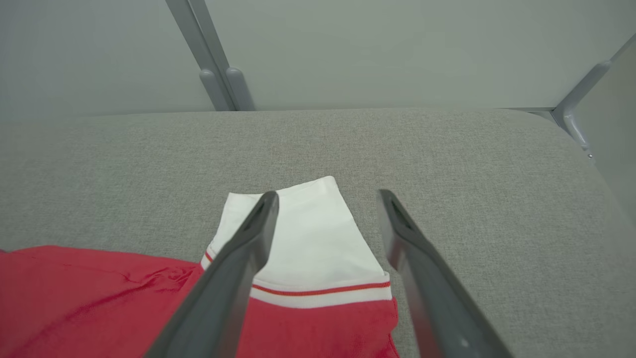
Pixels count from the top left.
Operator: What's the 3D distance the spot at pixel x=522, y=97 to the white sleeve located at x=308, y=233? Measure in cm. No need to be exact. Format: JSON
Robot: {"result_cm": 80}
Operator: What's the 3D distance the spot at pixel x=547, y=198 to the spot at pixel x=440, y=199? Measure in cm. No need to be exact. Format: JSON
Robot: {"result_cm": 12}
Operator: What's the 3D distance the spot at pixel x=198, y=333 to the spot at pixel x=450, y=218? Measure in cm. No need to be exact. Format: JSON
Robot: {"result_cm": 25}
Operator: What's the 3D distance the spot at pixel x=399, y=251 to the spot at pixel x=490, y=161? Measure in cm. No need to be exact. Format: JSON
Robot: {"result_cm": 27}
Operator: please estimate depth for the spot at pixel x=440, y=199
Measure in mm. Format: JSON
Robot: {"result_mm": 253}
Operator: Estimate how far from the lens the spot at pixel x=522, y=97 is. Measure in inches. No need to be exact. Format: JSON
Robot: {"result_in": 27}
